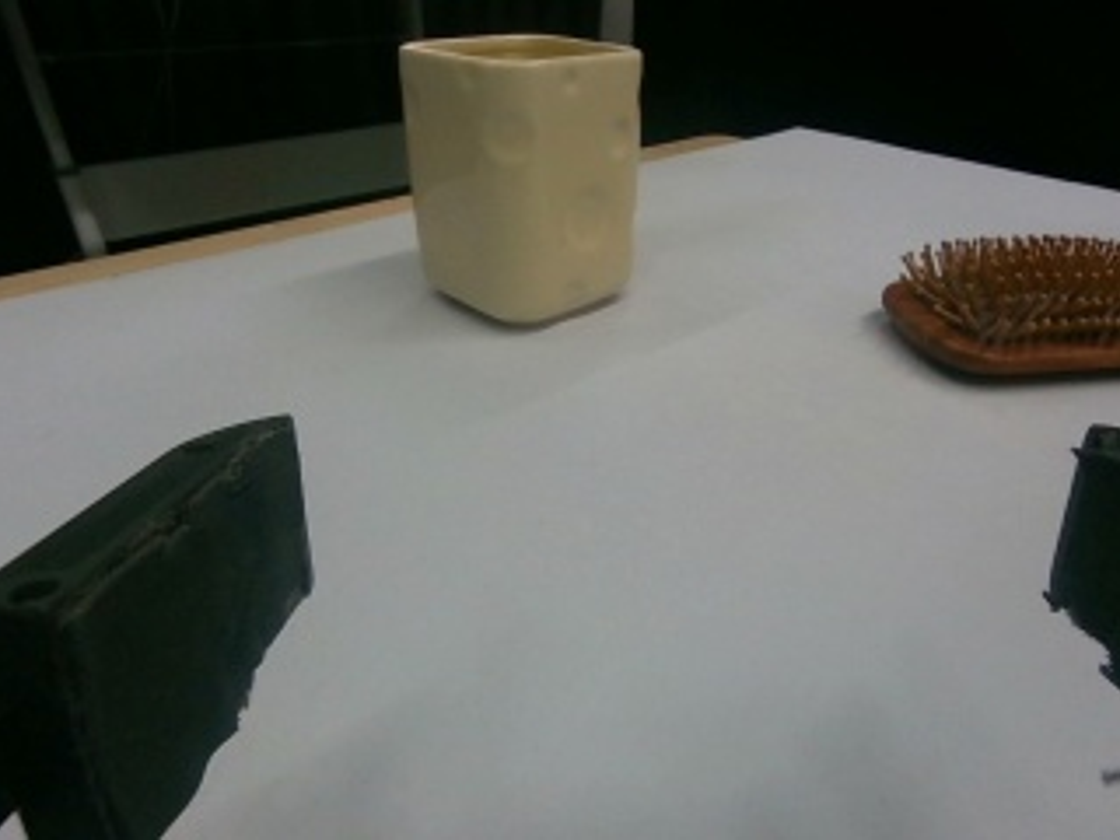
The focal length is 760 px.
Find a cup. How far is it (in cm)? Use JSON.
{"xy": [519, 173], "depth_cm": 29.7}
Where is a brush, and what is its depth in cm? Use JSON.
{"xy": [1041, 306], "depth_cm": 30.7}
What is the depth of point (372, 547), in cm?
21.5
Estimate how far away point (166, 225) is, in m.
1.56
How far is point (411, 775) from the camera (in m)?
0.16
